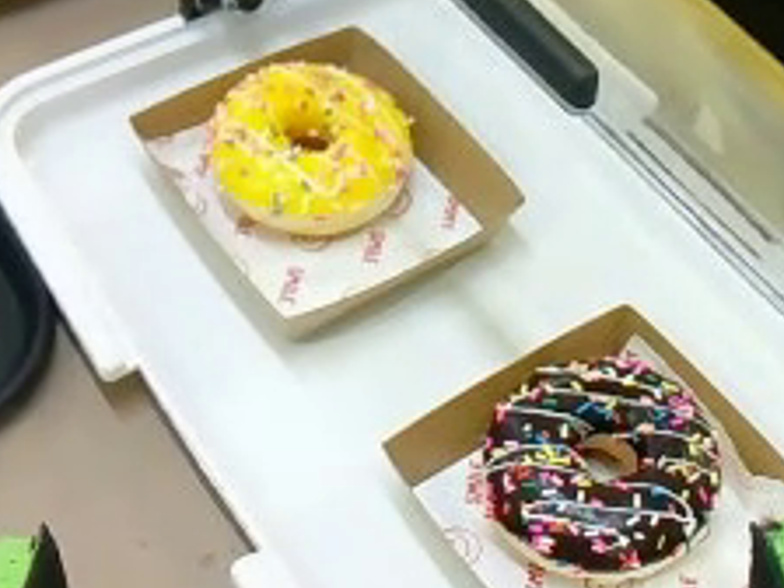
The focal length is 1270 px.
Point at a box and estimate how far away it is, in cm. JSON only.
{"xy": [460, 197], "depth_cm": 59.6}
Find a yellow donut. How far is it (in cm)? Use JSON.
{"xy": [313, 145], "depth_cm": 58.6}
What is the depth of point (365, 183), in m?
0.568
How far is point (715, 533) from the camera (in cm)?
47.7
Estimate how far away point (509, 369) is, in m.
0.502
